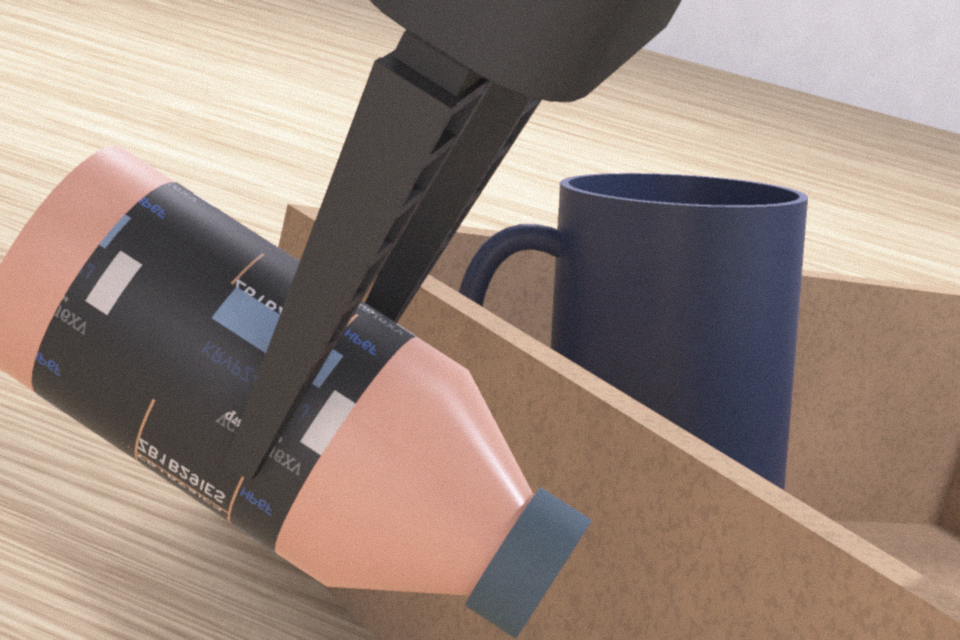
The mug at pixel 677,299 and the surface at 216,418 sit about 313mm from each other.
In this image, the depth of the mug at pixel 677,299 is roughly 696mm.
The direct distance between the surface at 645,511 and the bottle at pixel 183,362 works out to 201mm.
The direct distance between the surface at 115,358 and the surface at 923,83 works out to 3398mm.
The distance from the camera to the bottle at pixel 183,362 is 409mm.
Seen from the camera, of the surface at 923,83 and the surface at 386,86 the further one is the surface at 923,83.
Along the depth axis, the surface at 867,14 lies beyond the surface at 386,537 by 3280mm.
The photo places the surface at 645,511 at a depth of 572mm.
